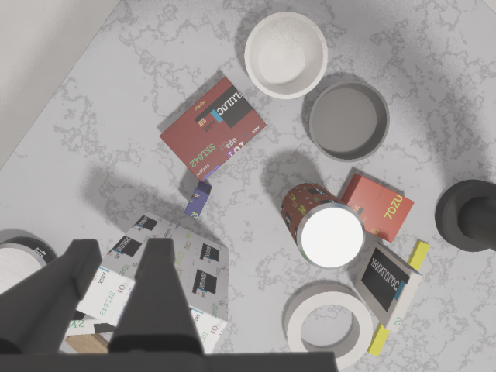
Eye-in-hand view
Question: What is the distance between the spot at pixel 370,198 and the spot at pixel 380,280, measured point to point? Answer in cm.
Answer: 9 cm

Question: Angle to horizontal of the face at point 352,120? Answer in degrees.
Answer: 0°

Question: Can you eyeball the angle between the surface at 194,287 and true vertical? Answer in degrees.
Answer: 0°

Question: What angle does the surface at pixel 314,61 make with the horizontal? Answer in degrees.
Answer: 69°

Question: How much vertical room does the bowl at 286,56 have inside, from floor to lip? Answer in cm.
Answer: 4 cm

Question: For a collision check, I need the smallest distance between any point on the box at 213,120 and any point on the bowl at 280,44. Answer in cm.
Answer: 2 cm

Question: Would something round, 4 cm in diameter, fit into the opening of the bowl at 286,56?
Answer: yes

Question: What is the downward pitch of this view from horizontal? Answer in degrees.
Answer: 80°

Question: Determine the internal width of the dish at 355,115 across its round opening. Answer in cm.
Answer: 9 cm

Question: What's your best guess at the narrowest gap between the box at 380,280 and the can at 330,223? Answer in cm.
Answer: 7 cm

